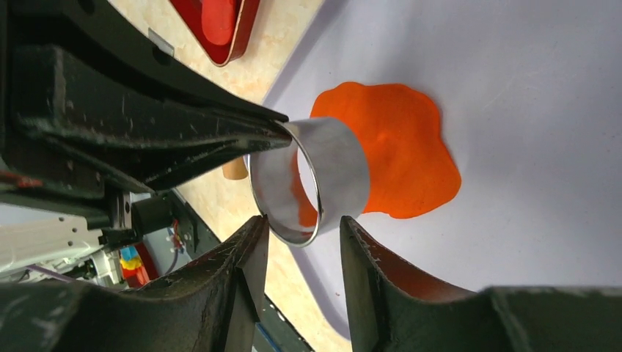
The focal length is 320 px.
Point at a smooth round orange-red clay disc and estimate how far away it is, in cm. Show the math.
Location: (389, 114)
Endpoints: (358, 83), (429, 210)
Size in the image = √((429 − 358)² + (210 − 83)²) = 145 px
True size ≈ 9.3 cm
Depth = focal length × true size / size in the image = 320 × 9.3 / 145 = 20.5 cm
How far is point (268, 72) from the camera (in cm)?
28.3
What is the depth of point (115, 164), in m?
0.121
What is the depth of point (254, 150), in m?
0.175
